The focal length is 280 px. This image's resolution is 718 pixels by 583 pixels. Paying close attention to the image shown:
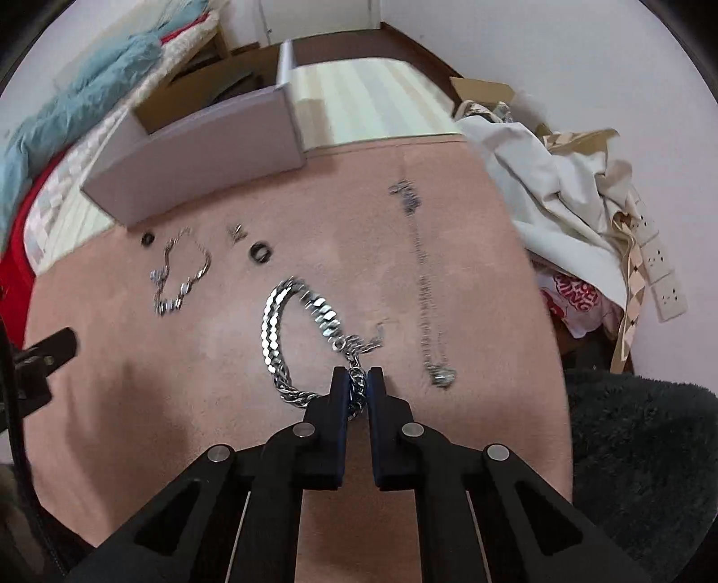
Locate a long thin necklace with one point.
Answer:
[422, 278]

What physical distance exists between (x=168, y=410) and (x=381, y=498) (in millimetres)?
132

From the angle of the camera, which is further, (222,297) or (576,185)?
(576,185)

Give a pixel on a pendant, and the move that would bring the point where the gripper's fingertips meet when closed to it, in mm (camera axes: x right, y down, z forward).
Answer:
(442, 377), offset (42, 0, 3)

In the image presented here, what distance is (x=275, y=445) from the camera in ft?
0.216

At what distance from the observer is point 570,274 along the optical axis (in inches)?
16.58

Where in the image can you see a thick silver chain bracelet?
[274, 323]

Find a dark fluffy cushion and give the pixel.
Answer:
(637, 449)

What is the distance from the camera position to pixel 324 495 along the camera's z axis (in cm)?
11.5

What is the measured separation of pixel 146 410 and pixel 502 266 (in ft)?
0.801

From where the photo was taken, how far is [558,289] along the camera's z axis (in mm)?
465

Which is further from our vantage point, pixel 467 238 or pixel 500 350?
pixel 467 238

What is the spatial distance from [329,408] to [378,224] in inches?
4.57

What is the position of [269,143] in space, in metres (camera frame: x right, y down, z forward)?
(-0.058, -0.108, 0.155)

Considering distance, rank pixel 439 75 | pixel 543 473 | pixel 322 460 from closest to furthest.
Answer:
pixel 322 460 → pixel 543 473 → pixel 439 75

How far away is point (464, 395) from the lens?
5.08 inches

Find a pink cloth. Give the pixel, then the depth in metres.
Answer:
[180, 381], 0.137 metres

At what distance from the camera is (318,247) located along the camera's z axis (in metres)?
0.160

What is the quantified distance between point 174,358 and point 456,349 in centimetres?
16.4

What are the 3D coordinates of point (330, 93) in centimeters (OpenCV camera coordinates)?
(-2.7, -21.9, 22.3)

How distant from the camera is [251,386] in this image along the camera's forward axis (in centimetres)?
13.6

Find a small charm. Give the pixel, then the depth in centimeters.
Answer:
(237,232), 16.8 centimeters

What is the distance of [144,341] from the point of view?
14.7 cm
